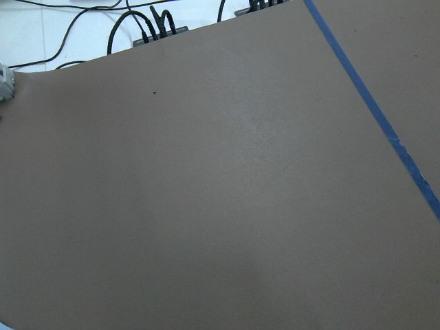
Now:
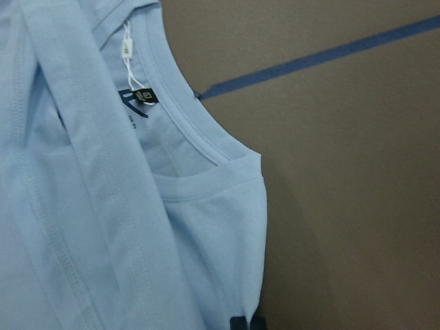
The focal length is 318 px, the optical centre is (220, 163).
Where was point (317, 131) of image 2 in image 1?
out of view
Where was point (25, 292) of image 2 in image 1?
out of view
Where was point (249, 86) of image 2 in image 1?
out of view
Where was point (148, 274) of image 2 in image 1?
out of view
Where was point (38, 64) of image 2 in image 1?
out of view
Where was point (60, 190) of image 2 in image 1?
out of view
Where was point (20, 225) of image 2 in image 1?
out of view
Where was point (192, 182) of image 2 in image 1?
out of view
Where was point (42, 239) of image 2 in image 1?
out of view
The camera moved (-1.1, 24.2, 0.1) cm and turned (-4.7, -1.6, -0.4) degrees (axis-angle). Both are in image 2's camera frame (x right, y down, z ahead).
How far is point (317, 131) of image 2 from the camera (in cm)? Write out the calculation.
Match in image 1: out of view, so can't triangulate
Depth ≈ 21.5 cm
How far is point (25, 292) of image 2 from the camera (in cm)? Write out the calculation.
Match in image 1: out of view, so can't triangulate
Depth ≈ 19.2 cm
